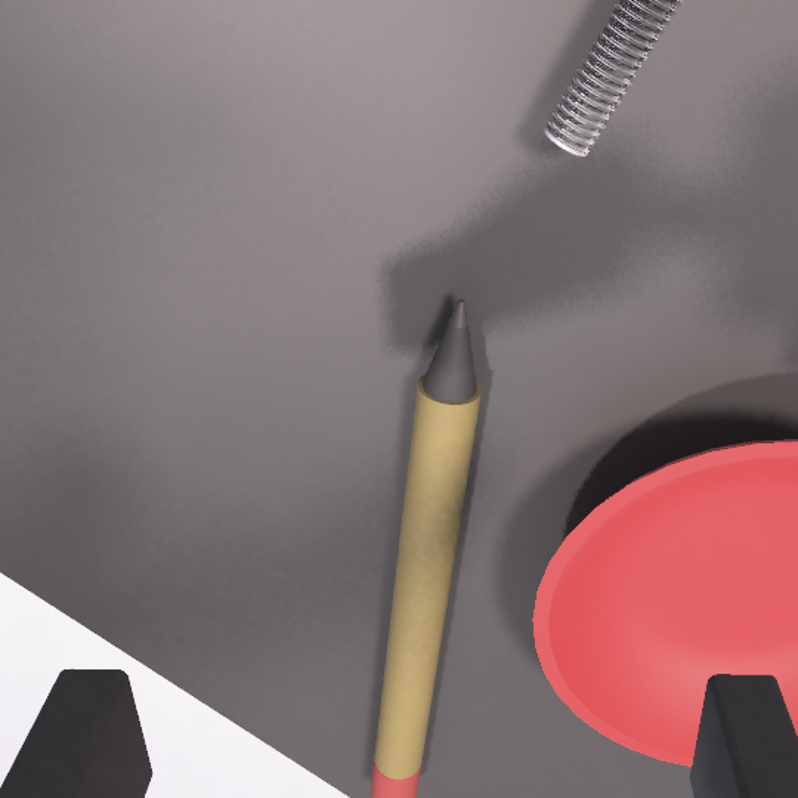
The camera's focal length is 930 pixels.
> The bowl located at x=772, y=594: left or right of the hand?
right
> Is pixel x=256, y=253 to your left, gripper-wise? Write 1 for yes and 0 for no.
1
> Along the approach direction, how far is the marker past the fingertips?
around 7.2 centimeters
